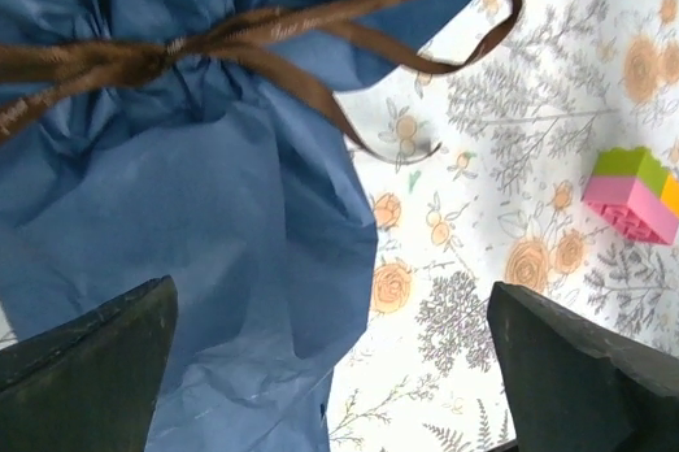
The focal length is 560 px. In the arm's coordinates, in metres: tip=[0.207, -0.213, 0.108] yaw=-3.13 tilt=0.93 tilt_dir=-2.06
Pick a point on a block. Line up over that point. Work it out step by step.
Block: at (636, 192)
Spot straight below the gripper: (287, 282)
Offset right in the image ≈ 0.262 m
Offset up in the image ≈ 0.022 m
Image right, in the arm's axes = (cos(yaw), sin(yaw)) = (cos(-3.13), sin(-3.13)) = (-1.000, -0.012)
Image up, in the arm's axes = (-sin(yaw), cos(yaw)) = (0.012, -1.000)
Move = offset right × image right + offset up × image up = 0.262 × (-1.000, -0.012) + 0.022 × (0.012, -1.000) = (-0.262, -0.025) m
Goal = tip + move = (0.207, -0.213) + (-0.262, -0.025) = (-0.055, -0.238) m
Length of the move = √((-0.262)² + (-0.025)²) = 0.263 m
Already lined up (within 0.02 m)? 0.263 ≥ 0.02, so no
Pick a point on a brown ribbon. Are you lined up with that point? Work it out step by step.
Brown ribbon: at (127, 61)
Spot straight below the gripper: (287, 282)
Offset right in the image ≈ -0.040 m
Offset up in the image ≈ 0.065 m
Image right, in the arm's axes = (cos(yaw), sin(yaw)) = (cos(-3.13), sin(-3.13)) = (-1.000, -0.012)
Image up, in the arm's axes = (-sin(yaw), cos(yaw)) = (0.012, -1.000)
Move = offset right × image right + offset up × image up = -0.040 × (-1.000, -0.012) + 0.065 × (0.012, -1.000) = (0.041, -0.065) m
Goal = tip + move = (0.207, -0.213) + (0.041, -0.065) = (0.248, -0.278) m
Length of the move = √(0.041² + (-0.065)²) = 0.077 m
Lined up (within 0.02 m)? 0.077 ≥ 0.02, so no
